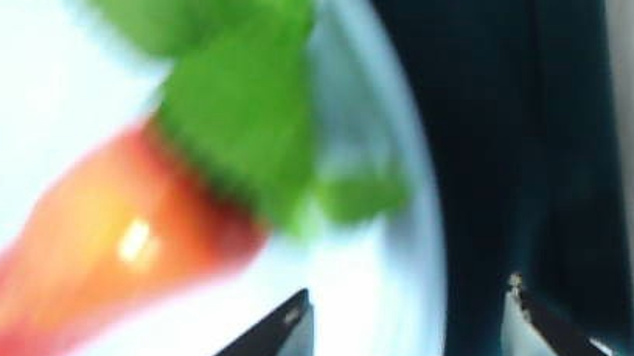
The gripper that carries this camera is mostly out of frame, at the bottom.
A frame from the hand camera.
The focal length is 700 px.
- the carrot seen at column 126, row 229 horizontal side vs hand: Left.
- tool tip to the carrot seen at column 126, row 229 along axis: 15 millimeters.
